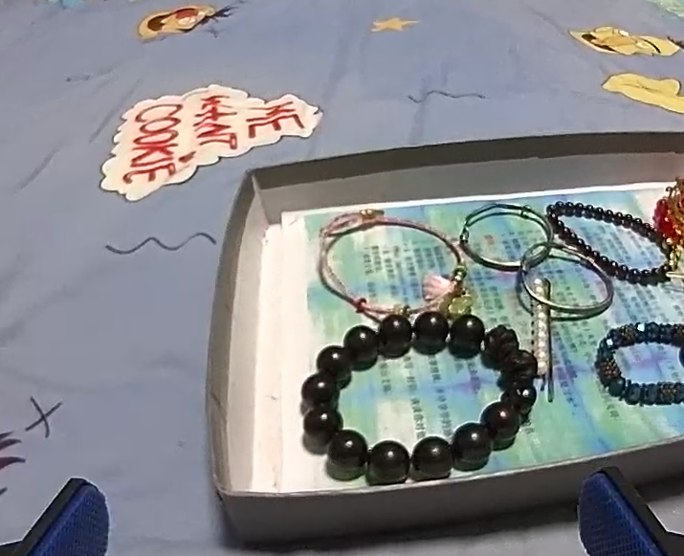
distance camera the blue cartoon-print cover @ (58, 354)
252 mm
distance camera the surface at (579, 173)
313 mm
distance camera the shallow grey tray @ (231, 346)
224 mm
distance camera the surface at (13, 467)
202 mm
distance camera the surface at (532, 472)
158 mm
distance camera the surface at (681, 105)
404 mm
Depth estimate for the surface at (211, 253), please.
300 mm
